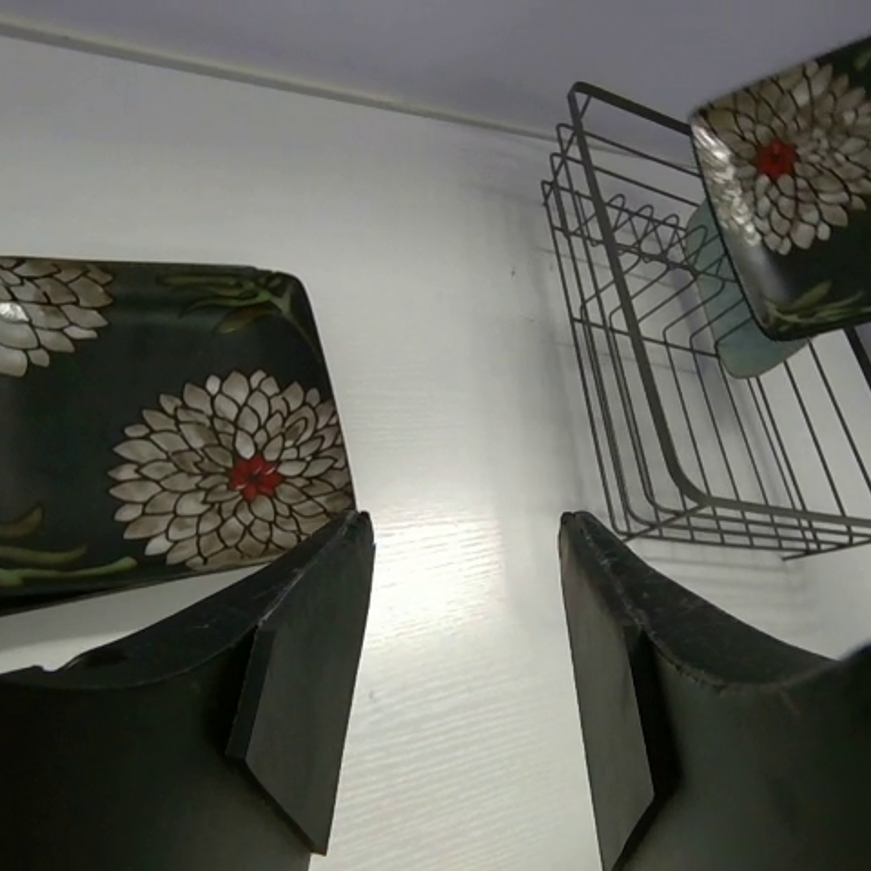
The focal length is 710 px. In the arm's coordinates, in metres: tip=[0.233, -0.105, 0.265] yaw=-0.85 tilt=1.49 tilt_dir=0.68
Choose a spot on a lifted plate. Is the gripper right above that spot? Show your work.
Lifted plate: pixel (868, 166)
Where the gripper would land: (257, 744)
Offset right in the picture: about 0.275 m
Offset up in the picture: about 0.315 m
Picture right, in the arm's axes = (cos(yaw), sin(yaw)) = (cos(-0.85), sin(-0.85)) = (0.660, -0.751)
Picture up, in the arm's axes = (-sin(yaw), cos(yaw)) = (0.751, 0.660)
Move = offset right * picture right + offset up * picture up = 0.275 * (0.660, -0.751) + 0.315 * (0.751, 0.660) = (0.418, 0.001) m
Target = tip + move = (0.233, -0.105) + (0.418, 0.001) = (0.651, -0.104) m
Distance to move = sqrt(0.418^2 + 0.001^2) = 0.418 m
Lined up (within 0.02 m)? 0.418 >= 0.02, so no
